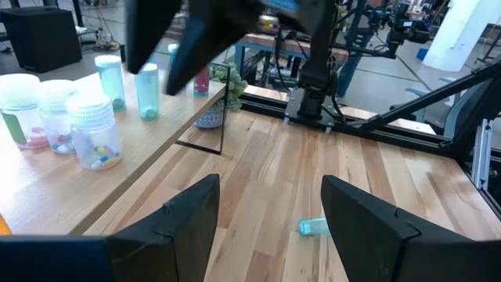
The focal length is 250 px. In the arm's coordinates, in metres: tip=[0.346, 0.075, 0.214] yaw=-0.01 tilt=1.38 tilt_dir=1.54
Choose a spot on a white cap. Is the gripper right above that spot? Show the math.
White cap: at (105, 61)
Where the gripper would land: below the picture
Error right in the picture ≈ -0.174 m
Error up in the picture ≈ 0.205 m
Picture right, in the arm's axes = (cos(yaw), sin(yaw)) = (cos(-0.01), sin(-0.01)) = (1.000, -0.010)
Picture up, in the arm's axes = (-sin(yaw), cos(yaw)) = (0.010, 1.000)
Move = error right × picture right + error up × picture up = -0.174 × (1.000, -0.010) + 0.205 × (0.010, 1.000) = (-0.172, 0.207) m
New position = tip + move = (0.346, 0.075) + (-0.172, 0.207) = (0.174, 0.282) m
Distance to move = √((-0.172)² + 0.207²) = 0.269 m
Lined up (within 0.02 m)? 0.269 ≥ 0.02, so no
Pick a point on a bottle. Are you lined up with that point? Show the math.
Bottle: at (18, 83)
Where the gripper would land: below the picture
Error right in the picture ≈ -0.204 m
Error up in the picture ≈ 0.121 m
Picture right, in the arm's axes = (cos(yaw), sin(yaw)) = (cos(-0.01), sin(-0.01)) = (1.000, -0.010)
Picture up, in the arm's axes = (-sin(yaw), cos(yaw)) = (0.010, 1.000)
Move = error right × picture right + error up × picture up = -0.204 × (1.000, -0.010) + 0.121 × (0.010, 1.000) = (-0.203, 0.123) m
New position = tip + move = (0.346, 0.075) + (-0.203, 0.123) = (0.143, 0.198) m
Distance to move = √((-0.203)² + 0.123²) = 0.237 m
Lined up (within 0.02 m)? 0.237 ≥ 0.02, so no
